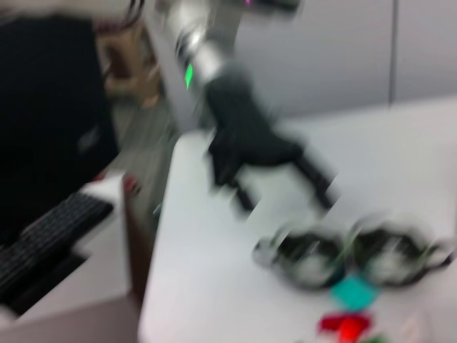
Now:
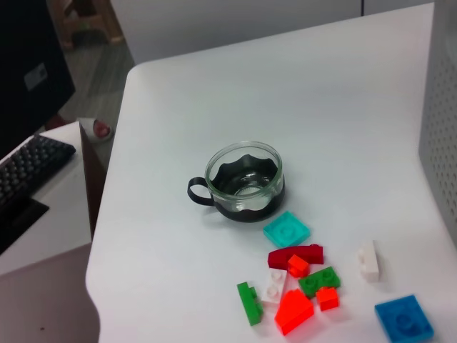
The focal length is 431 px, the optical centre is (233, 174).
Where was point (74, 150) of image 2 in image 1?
[113, 206]
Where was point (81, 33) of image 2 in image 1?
[116, 93]
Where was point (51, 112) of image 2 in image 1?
[96, 170]
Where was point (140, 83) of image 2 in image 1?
[187, 152]
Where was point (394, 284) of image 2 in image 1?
out of view
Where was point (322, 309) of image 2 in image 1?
out of view
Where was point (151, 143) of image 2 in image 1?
[197, 208]
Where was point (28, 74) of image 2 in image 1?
[82, 135]
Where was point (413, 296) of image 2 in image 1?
out of view
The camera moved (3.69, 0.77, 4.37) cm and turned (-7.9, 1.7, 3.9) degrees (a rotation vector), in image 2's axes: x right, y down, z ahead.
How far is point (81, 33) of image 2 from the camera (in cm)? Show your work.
In image 1: (116, 93)
Lens distortion: small
Without the rotation = (116, 93) rotated by (7.9, -1.7, -3.9) degrees = (90, 38)
Parallax in x = 90 − 81 = 9 px, too small to triangulate
Depth by eye ≈ 257.8 cm
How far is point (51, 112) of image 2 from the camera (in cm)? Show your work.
In image 1: (96, 170)
Lens distortion: small
Without the rotation = (96, 170) rotated by (7.9, -1.7, -3.9) degrees = (78, 120)
Parallax in x = 78 − 51 = 27 px
Pixels from centre = 78 − 233 = -155 px
Depth = (focal length × move right − pixels from centre × move ahead) / parallax = (431 × 3.69 − (-155) × 4.37) / 27 = (1590.39 − (-677.35)) / 27 = 2267.74 / 27 = 84.0 cm
